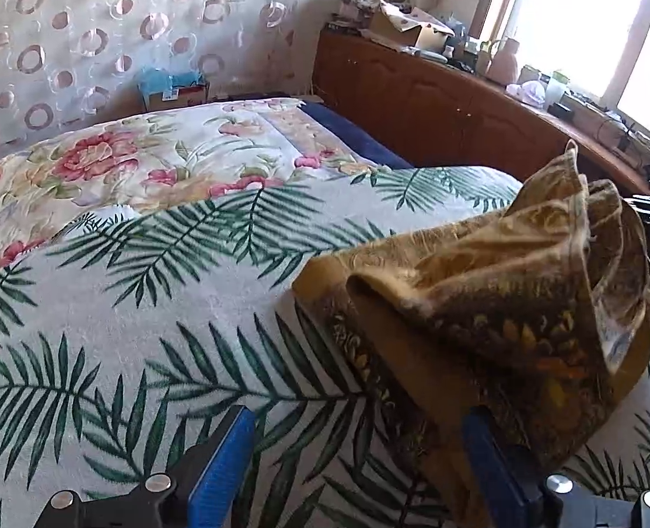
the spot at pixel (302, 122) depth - 44.2 inches.
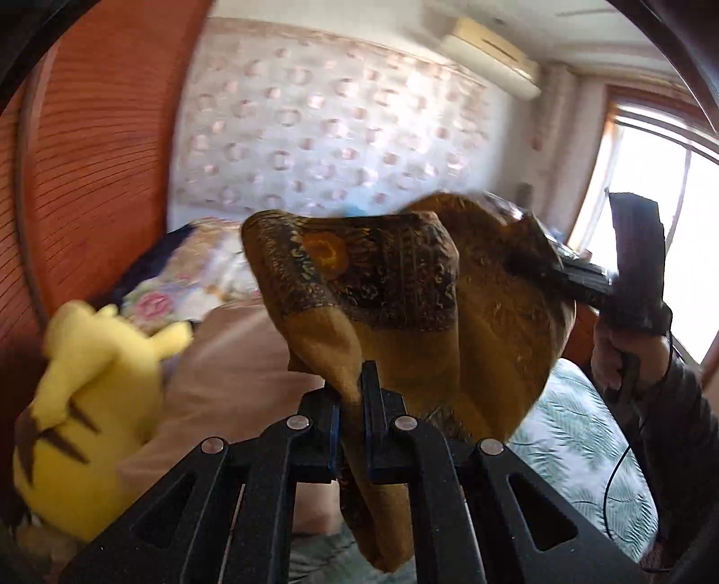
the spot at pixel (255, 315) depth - 10.9 inches.
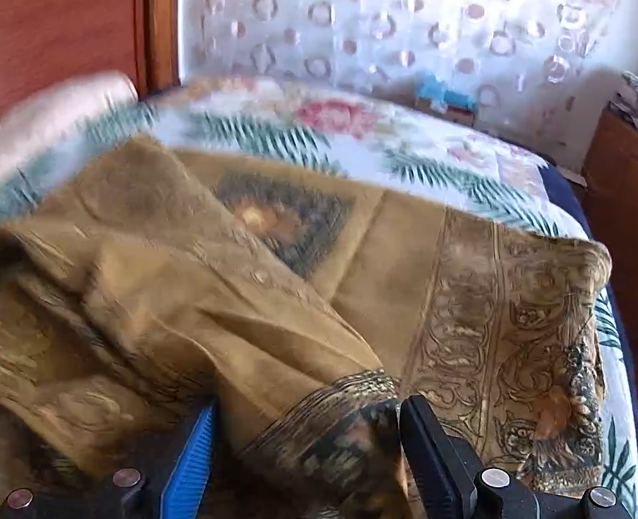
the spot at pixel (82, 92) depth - 14.5 inches.
